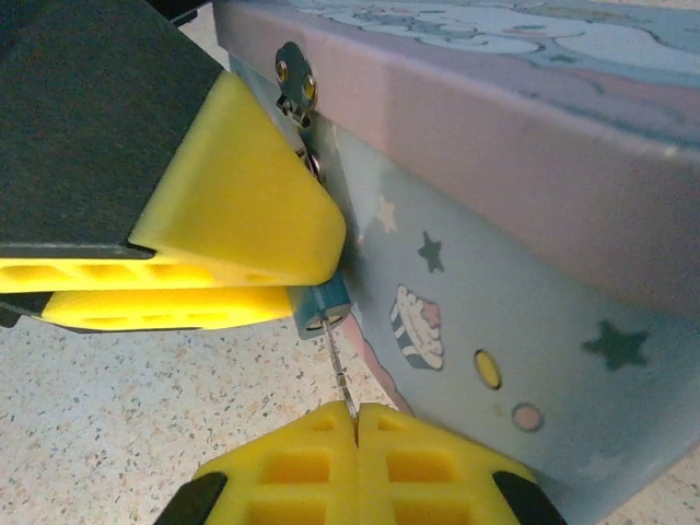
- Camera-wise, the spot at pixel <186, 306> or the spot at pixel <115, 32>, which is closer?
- the spot at pixel <115, 32>
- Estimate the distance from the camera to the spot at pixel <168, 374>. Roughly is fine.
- 8 inches
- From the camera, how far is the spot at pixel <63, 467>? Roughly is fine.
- 8 inches
